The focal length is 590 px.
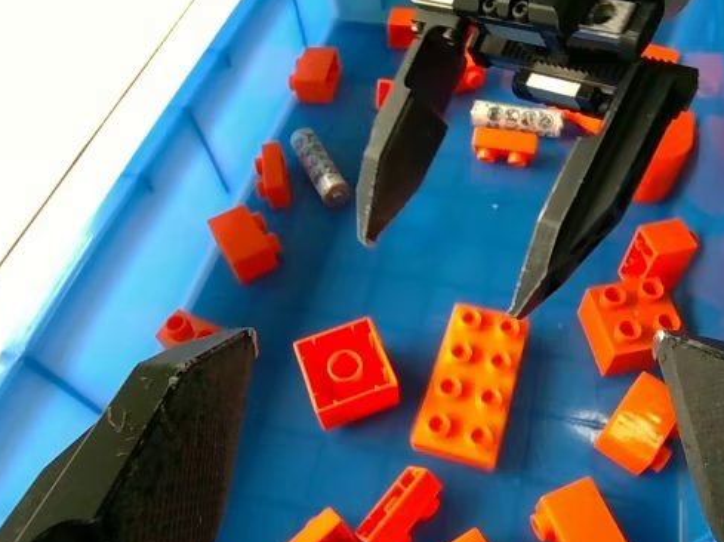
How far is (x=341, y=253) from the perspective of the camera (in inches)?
10.56

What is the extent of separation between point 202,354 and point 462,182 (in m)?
0.223

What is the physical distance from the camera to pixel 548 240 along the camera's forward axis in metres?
0.149

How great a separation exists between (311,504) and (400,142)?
127 mm

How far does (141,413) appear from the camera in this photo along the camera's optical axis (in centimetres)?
6.8

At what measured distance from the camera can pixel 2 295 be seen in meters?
0.263

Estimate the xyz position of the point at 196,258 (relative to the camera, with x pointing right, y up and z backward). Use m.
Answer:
(-0.073, 0.005, -0.264)

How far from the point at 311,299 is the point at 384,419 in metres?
0.065

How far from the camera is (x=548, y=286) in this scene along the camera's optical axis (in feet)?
0.515

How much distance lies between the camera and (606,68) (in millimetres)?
161

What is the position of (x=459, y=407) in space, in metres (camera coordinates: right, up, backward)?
(0.035, -0.049, -0.204)

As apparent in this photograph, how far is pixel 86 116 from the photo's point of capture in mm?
338

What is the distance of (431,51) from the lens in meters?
0.188

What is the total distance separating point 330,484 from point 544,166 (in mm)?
183

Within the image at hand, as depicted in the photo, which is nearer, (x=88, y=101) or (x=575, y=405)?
(x=575, y=405)

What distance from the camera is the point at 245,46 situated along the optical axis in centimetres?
28.6

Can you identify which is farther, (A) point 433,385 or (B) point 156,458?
(A) point 433,385

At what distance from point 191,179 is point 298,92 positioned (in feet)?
0.319

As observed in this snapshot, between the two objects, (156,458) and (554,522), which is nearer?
(156,458)

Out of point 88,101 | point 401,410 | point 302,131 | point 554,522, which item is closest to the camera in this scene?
point 554,522

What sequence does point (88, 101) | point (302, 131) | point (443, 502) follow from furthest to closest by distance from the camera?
point (88, 101) > point (302, 131) > point (443, 502)

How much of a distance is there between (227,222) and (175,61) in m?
0.148

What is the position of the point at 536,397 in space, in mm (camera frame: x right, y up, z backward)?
(66, -48, -215)
